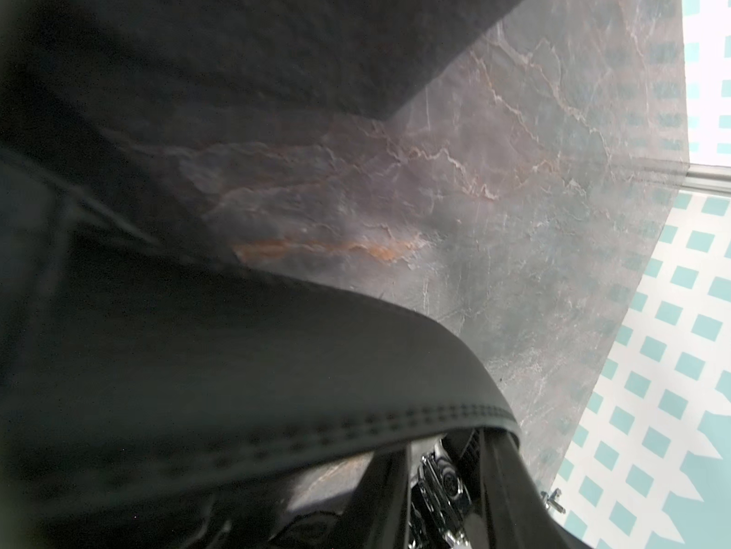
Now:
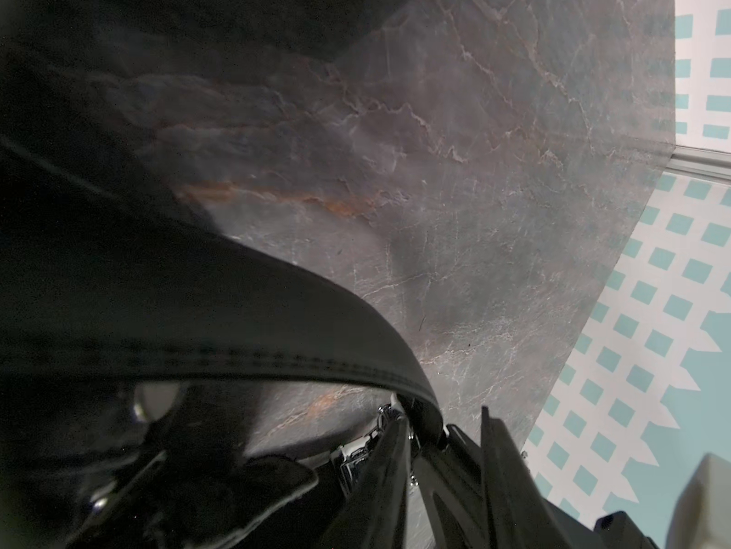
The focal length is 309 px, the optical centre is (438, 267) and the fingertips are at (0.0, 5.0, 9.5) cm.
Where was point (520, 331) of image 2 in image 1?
[549, 361]
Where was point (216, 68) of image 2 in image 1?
[276, 133]
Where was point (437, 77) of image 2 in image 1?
[471, 122]
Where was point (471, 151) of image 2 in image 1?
[502, 187]
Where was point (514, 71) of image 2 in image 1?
[539, 109]
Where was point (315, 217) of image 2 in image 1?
[359, 264]
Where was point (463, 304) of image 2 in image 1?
[495, 338]
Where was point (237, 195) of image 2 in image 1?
[290, 249]
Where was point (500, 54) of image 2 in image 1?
[527, 94]
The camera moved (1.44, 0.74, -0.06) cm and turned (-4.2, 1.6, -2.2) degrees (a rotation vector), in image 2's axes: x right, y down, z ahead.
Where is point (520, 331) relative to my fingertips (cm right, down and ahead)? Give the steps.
Match in image 1: (549, 361)
Lens distortion: small
Without the rotation = (549, 361) rotated by (4.2, -1.6, 2.2) degrees = (534, 340)
Parallax in x = 534 − 520 = 14 px
Pixels from centre = 534 − 438 = 96 px
Depth = (focal length × move right − pixels from centre × move ahead) / parallax = (309 × 1.44 − 96 × (-0.06)) / 14 = (444.96 − (-5.76)) / 14 = 450.72 / 14 = 32.2 cm
Right of the camera ≈ 8.5 cm
Down from the camera ≈ 6.2 cm
Offset = (right, down, depth) − fingertips = (8.5, 6.2, 32.2) − (0.0, 5.0, 9.5) = (8.5, 1.2, 22.7) cm
Between the fingers? no
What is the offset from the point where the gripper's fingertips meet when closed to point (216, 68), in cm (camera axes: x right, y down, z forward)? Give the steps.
Match in image 1: (276, 133)
Lens distortion: small
Without the rotation = (276, 133) rotated by (4.2, -1.6, 2.2) degrees = (265, 96)
Parallax in x = 265 − 216 = 49 px
Pixels from centre = 265 − 438 = -173 px
Depth = (focal length × move right − pixels from centre × move ahead) / parallax = (309 × 1.44 − (-173) × (-0.06)) / 49 = (444.96 − 10.38) / 49 = 434.58 / 49 = 8.9 cm
Right of the camera ≈ -6.4 cm
Down from the camera ≈ -5.4 cm
Offset = (right, down, depth) − fingertips = (-6.4, -5.4, 8.9) − (0.0, 5.0, 9.5) = (-6.4, -10.4, -0.6) cm
Between the fingers? no
